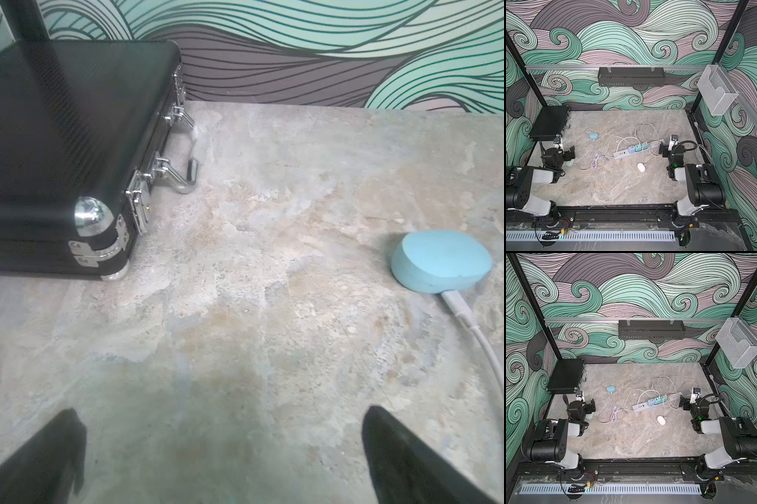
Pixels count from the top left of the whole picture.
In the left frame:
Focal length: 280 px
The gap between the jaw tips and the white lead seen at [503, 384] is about 17.5 cm.
